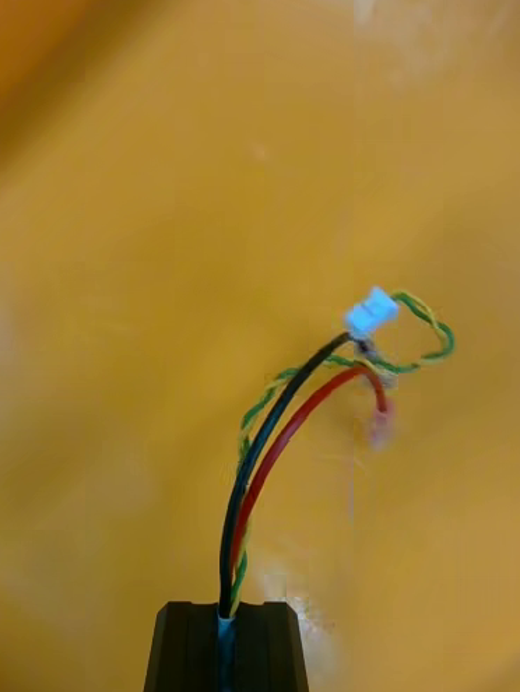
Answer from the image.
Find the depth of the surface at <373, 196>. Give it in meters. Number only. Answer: 0.141
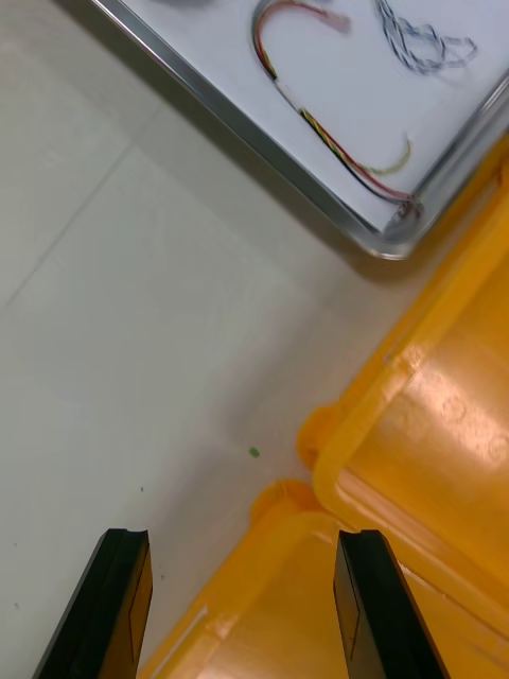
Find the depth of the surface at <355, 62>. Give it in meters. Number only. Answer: 0.281
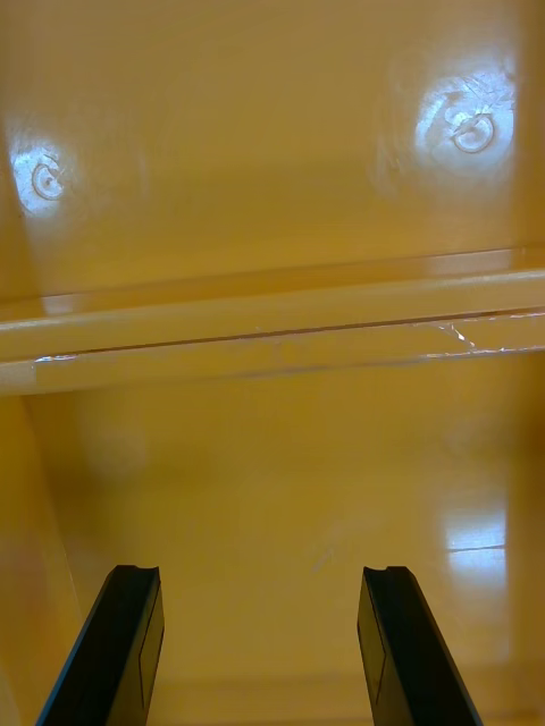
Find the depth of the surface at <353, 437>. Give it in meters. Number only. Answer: 0.255
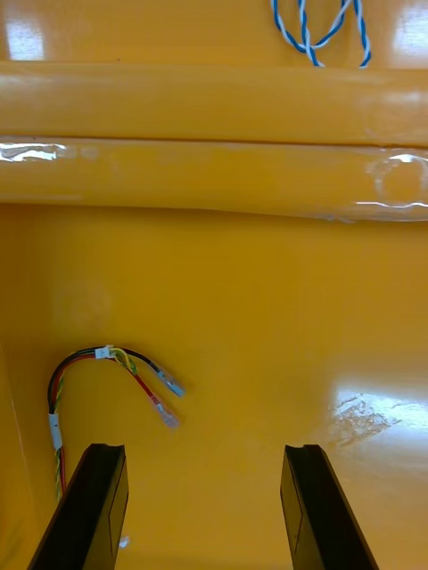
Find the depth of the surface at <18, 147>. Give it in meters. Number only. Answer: 0.083
